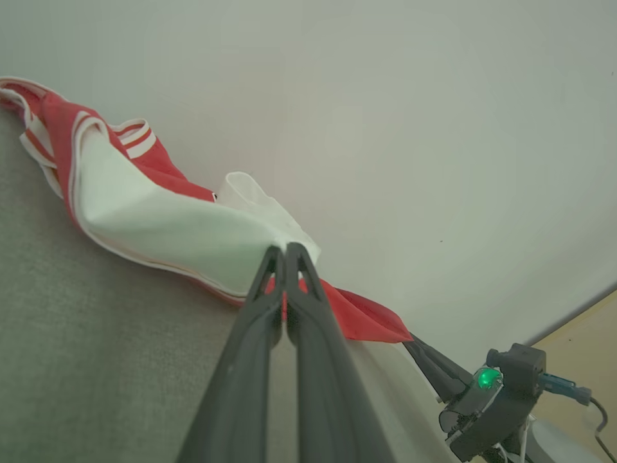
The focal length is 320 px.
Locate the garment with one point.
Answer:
(157,224)

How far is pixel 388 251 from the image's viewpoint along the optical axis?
25.93 inches

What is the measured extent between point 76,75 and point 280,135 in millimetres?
251

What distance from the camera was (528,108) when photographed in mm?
554

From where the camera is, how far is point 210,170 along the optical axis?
43.6 centimetres

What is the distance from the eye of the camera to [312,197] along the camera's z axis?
0.52 m

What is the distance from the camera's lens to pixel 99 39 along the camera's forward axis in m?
0.31

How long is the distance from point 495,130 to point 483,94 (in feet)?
0.26

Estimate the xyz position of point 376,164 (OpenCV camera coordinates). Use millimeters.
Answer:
(112, -110, 527)

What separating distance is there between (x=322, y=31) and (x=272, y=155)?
0.544ft

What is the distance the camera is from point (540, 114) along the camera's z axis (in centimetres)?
56.8

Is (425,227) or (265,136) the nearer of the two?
(265,136)

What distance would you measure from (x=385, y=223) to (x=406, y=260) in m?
0.13

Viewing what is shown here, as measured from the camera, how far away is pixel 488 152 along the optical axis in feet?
1.92

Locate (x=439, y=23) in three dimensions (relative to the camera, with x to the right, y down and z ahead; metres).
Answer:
(0.173, -0.276, 0.428)

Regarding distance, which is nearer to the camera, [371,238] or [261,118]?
[261,118]

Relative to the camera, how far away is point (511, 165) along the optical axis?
0.62 metres

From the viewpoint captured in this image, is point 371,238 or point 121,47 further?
point 371,238
